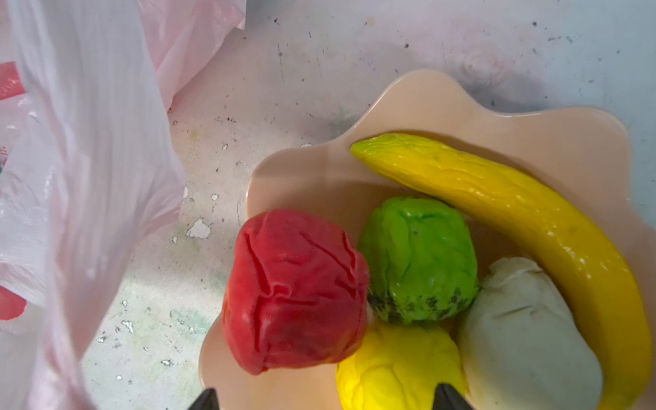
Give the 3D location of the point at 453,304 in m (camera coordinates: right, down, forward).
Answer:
(0.060, 0.045, 0.156)

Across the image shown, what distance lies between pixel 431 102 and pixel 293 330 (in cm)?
13.6

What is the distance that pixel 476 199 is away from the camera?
17.5 cm

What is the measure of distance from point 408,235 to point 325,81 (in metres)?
0.14

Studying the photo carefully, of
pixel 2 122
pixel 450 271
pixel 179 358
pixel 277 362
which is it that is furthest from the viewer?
pixel 2 122

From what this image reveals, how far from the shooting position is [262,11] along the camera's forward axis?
0.26 m

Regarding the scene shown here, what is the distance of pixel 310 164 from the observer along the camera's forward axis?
186 millimetres

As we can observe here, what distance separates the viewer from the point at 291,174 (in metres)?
0.18

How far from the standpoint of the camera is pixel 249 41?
25.7cm

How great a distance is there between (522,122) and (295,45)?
0.17m

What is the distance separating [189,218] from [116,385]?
121mm

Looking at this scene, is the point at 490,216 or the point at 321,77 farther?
the point at 321,77

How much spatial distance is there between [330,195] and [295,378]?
0.338ft

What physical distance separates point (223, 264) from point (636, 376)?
24.1 centimetres

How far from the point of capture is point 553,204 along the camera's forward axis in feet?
0.56

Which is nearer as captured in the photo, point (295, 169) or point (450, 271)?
point (450, 271)

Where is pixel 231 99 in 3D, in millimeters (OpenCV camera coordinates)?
(-74, -75, 251)

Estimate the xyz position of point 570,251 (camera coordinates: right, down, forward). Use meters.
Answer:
(0.125, 0.022, 0.169)

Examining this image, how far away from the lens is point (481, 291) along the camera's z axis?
0.576 ft

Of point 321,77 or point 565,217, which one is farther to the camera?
point 321,77

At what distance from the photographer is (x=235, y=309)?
12.3 cm

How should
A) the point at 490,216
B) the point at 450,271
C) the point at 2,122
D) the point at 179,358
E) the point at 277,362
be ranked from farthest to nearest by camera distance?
the point at 2,122 > the point at 179,358 > the point at 490,216 > the point at 450,271 > the point at 277,362

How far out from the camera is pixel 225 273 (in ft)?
0.76
